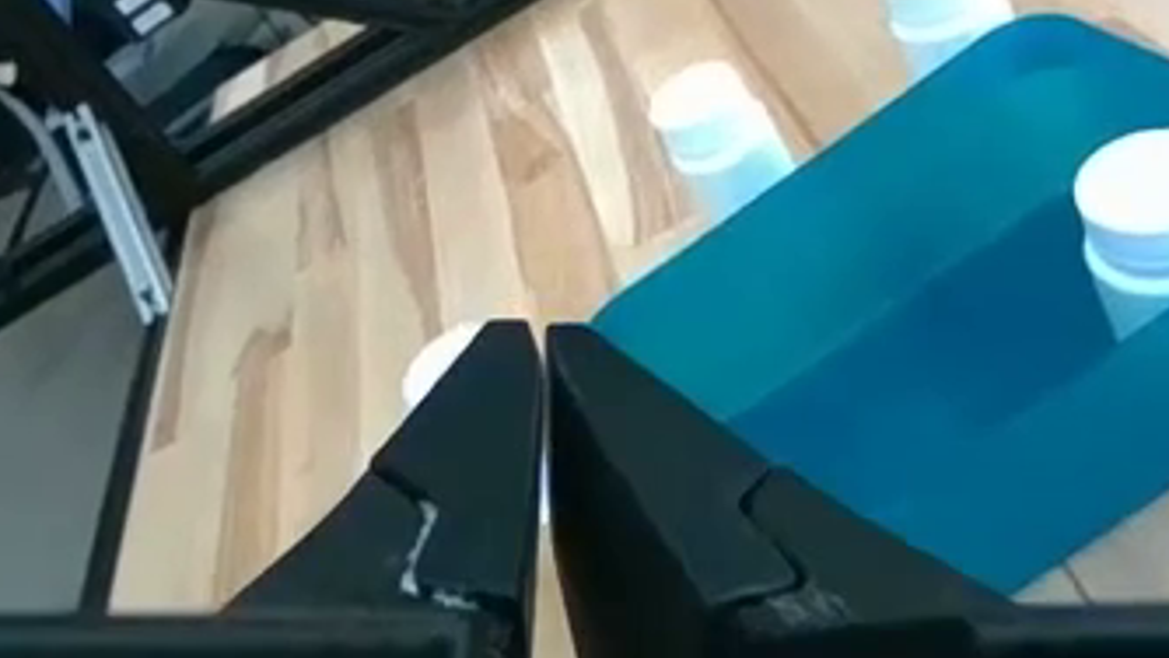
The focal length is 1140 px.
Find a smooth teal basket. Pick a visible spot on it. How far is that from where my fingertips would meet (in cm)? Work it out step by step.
Where the fingertips would meet: pixel (561, 385), depth ≈ 10.9 cm
Smooth teal basket: pixel (873, 323), depth ≈ 39.6 cm
Forward = object depth - fingertip depth = 39.6 - 10.9 = 28.7 cm
Right of the fingertips ≈ 13.7 cm
Down from the fingertips ≈ 2.8 cm
Distance = √(forward² + right² + down²) = √(28.7² + 13.7² + 2.8²) = 31.9 cm
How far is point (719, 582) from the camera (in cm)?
6.2
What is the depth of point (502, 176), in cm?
60.8
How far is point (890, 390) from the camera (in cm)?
37.2
